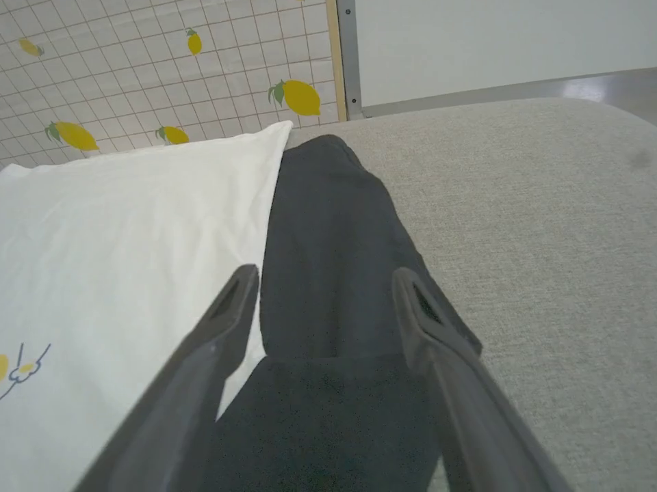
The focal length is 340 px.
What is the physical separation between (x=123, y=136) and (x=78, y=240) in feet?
2.462

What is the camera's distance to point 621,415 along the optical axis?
13.1cm

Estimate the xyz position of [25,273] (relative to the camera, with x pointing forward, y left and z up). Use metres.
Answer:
(0.224, 0.215, -0.020)

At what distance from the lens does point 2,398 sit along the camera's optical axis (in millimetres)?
159

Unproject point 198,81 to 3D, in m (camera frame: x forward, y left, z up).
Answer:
(0.762, 0.300, 0.381)

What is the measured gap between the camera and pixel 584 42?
0.915 meters

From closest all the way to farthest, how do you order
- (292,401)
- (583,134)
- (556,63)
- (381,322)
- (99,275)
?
(292,401) → (381,322) → (99,275) → (583,134) → (556,63)

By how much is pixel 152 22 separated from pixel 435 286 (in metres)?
0.810

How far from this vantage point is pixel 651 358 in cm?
14.6

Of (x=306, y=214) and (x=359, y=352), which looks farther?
(x=306, y=214)

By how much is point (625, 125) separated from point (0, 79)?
1149 mm

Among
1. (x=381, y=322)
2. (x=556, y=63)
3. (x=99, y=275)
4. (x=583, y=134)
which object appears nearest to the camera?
(x=381, y=322)

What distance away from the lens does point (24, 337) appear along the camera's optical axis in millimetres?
185

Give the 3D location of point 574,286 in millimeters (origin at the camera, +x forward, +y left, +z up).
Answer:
(175, -124, -21)

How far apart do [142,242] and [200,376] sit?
19.7 cm

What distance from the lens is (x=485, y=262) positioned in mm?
190

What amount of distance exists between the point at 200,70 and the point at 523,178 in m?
0.747

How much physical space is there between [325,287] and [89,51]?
861 mm

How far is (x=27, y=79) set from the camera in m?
0.727

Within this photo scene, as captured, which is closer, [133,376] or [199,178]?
[133,376]

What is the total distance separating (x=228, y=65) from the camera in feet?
2.433

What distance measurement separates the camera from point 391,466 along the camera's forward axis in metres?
0.125

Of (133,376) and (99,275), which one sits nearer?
(133,376)
